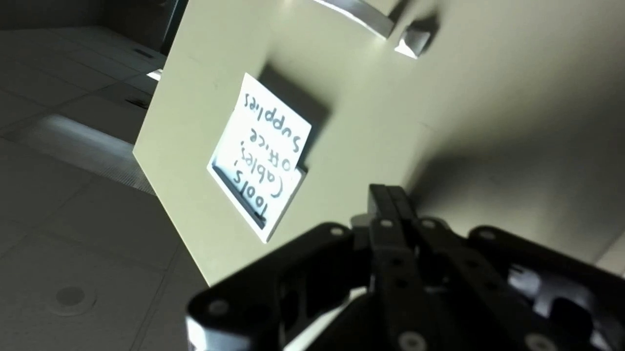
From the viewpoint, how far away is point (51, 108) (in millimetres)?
2010

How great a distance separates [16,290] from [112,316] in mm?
305

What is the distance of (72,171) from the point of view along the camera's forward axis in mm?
1718

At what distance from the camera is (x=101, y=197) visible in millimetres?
1670

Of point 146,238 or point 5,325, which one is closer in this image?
point 5,325

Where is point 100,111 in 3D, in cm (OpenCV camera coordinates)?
(-132.5, -40.7, 221.9)

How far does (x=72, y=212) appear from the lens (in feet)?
5.023

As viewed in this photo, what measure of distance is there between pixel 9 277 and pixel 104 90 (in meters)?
1.577

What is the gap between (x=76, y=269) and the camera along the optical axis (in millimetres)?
1345

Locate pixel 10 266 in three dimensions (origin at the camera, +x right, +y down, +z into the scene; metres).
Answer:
(-1.054, 0.311, 1.239)

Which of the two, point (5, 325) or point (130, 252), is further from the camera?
point (130, 252)

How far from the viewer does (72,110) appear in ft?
6.847

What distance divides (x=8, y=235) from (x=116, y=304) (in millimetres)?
477

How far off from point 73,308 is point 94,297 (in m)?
0.074

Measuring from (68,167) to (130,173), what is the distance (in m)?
0.274

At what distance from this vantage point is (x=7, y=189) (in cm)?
146.9

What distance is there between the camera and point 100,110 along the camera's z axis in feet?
7.291

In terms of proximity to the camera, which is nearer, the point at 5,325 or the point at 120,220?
the point at 5,325

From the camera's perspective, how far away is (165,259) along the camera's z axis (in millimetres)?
1566

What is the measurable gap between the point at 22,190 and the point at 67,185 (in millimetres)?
163

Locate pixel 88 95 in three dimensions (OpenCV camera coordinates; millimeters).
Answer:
(-1454, -525, 2297)
